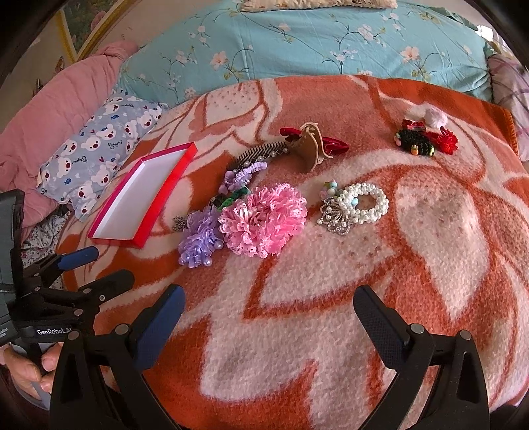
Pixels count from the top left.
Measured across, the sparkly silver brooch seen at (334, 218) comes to 29 millimetres.
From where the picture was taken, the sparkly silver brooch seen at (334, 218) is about 217 millimetres away.
